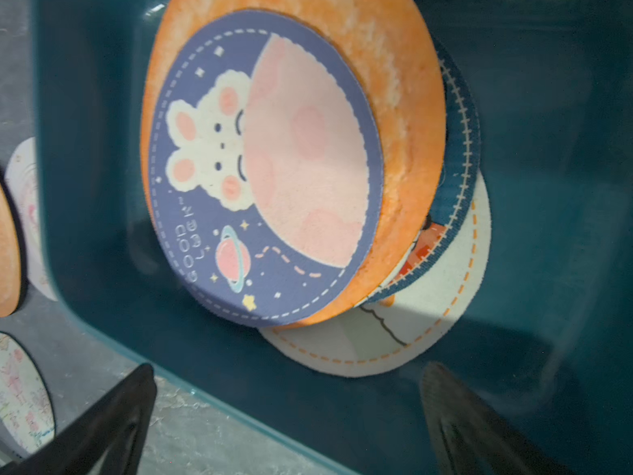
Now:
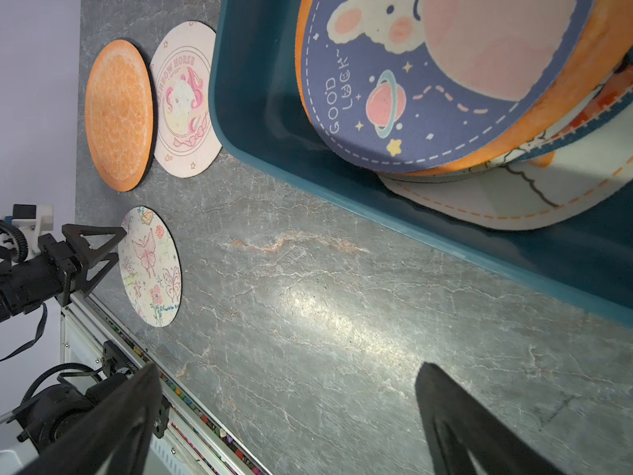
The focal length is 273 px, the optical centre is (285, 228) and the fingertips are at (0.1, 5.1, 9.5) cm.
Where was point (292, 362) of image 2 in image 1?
out of view
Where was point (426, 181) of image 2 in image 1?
[289, 328]
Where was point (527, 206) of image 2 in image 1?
[381, 346]
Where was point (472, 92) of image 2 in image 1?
[304, 257]
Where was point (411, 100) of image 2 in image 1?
[254, 258]
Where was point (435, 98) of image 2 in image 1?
[274, 258]
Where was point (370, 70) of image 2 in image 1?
[213, 223]
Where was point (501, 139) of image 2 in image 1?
[339, 299]
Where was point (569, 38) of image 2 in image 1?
[371, 216]
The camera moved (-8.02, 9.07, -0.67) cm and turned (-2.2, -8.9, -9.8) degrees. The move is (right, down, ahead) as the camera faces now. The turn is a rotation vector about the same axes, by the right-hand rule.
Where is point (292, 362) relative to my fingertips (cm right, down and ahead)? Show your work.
Same point in image 1: out of view, so can't triangulate
Depth by eye ≈ 30.2 cm
Right of the camera ≈ 0.8 cm
Down from the camera ≈ 13.8 cm
Offset = (right, down, depth) - fingertips = (0.8, 13.8, 30.2) - (0.1, 5.1, 9.5) = (0.7, 8.7, 20.7) cm
Between the fingers? no
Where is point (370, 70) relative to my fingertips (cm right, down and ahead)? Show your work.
Same point in image 1: (213, 223)
Lens distortion: small, but non-square pixels can throw off triangulation
Depth by eye ≈ 19.8 cm
Right of the camera ≈ 6.2 cm
Down from the camera ≈ -10.6 cm
Offset = (right, down, depth) - fingertips = (6.2, -10.6, 19.8) - (0.1, 5.1, 9.5) = (6.1, -15.7, 10.3) cm
Between the fingers? no
